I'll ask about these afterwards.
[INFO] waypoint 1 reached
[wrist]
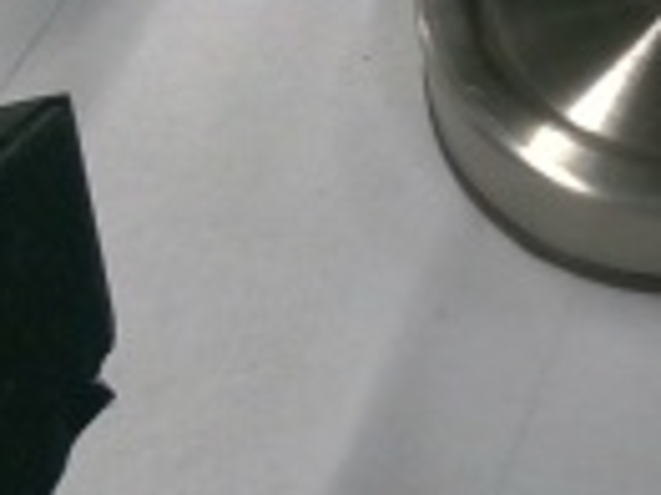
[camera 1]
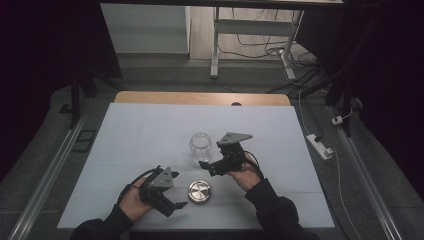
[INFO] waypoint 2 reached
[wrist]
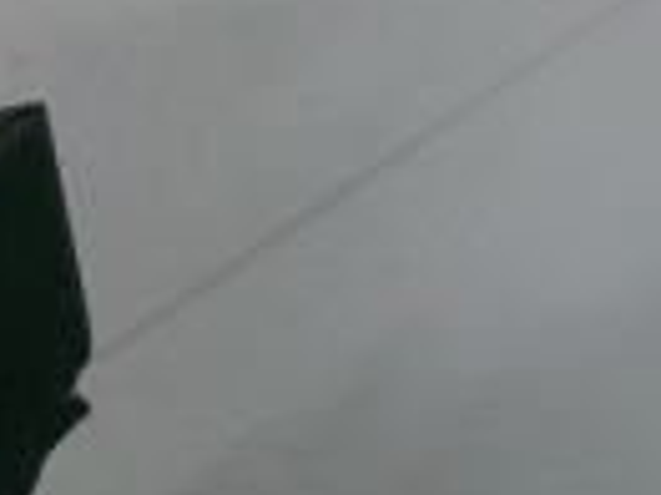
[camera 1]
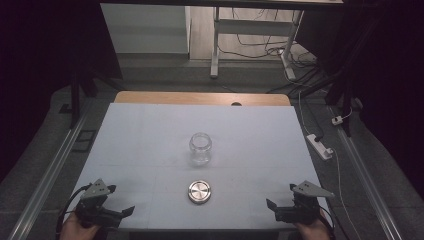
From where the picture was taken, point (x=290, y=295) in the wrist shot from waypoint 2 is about 14.4 centimeters away.
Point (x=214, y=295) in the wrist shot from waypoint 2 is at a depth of 14.5 centimeters.
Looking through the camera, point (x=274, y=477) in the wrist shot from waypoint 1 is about 14.3 centimeters away.
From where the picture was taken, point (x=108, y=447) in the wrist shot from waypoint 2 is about 13.8 centimeters away.
